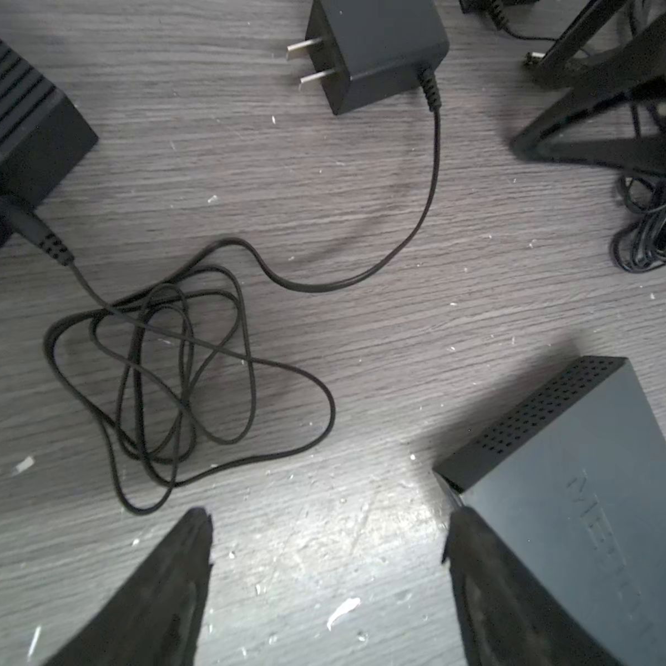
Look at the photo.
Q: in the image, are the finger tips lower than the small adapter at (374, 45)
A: yes
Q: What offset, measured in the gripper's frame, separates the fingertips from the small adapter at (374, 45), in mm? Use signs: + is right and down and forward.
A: [+21, -112, +116]
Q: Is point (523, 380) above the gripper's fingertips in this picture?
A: yes
